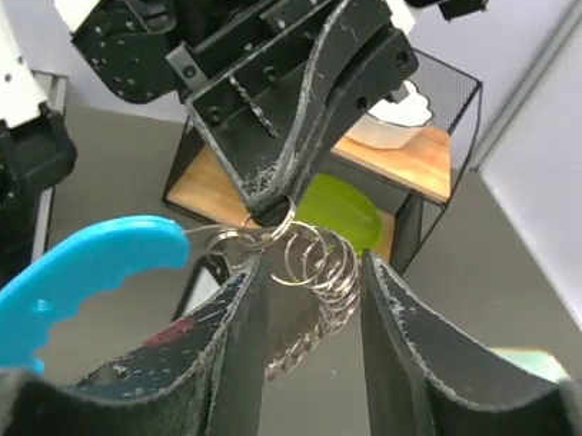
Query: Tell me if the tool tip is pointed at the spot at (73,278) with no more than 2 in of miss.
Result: no
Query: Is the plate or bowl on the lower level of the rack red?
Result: No, it is bright green.
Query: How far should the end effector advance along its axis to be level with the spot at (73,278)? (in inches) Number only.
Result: 0.4
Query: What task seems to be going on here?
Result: Robot grippers seem to be handling or passing a coiled metal whisk-like item with a blue part beside it.
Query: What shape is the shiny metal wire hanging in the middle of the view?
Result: A looped, spiral coil
